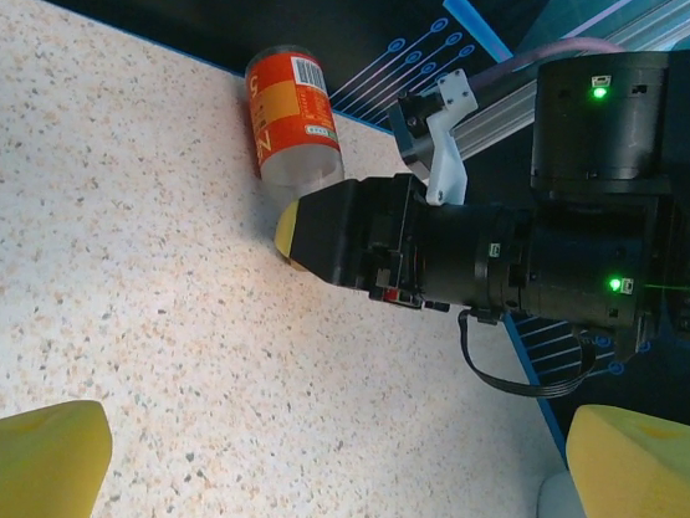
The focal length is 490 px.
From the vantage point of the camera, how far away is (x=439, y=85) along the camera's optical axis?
0.28 meters

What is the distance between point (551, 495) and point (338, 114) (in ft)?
1.44

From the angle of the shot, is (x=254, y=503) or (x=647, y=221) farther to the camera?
(x=254, y=503)

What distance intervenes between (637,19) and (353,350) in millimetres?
529

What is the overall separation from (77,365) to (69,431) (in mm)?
132

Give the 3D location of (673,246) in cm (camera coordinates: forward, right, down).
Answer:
(20.8, 13.9, -0.5)

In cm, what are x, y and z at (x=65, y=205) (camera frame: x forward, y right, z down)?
(21.9, -13.0, -2.5)

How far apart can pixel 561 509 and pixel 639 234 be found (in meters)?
0.36

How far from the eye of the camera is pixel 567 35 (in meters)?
0.55

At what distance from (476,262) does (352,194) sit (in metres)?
0.08

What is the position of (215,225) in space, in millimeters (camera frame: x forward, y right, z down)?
(293, -79, -21)

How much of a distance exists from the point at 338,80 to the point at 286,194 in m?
0.18

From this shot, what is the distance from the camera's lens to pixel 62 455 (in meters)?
0.08

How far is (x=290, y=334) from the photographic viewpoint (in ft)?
1.00

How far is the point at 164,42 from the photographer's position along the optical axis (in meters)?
0.34

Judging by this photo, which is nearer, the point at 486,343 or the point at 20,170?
the point at 20,170

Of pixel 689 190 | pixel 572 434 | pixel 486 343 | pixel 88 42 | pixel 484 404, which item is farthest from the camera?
pixel 486 343

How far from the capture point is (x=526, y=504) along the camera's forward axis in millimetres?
468

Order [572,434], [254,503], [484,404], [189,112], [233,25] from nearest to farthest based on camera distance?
[572,434], [254,503], [189,112], [233,25], [484,404]

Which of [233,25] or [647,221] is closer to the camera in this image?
[647,221]

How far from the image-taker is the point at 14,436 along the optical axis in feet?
0.24

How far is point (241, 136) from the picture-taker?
1.151 ft

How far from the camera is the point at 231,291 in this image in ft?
0.92
